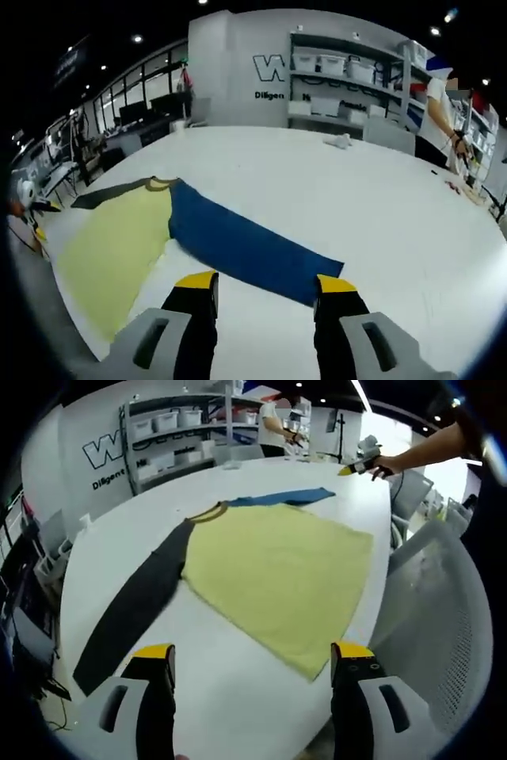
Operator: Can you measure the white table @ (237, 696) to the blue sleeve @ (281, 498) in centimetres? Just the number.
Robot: 54.2
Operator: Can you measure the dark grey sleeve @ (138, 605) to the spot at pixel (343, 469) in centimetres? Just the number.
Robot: 65.3
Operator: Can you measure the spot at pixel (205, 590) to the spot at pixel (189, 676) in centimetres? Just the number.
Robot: 13.1
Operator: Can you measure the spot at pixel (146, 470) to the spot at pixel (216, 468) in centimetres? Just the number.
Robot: 122.0
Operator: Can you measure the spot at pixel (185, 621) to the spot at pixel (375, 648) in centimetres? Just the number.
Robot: 27.1
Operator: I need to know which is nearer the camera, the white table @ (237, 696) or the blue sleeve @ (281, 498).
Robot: white table
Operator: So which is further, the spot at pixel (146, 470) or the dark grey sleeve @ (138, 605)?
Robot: spot at pixel (146, 470)
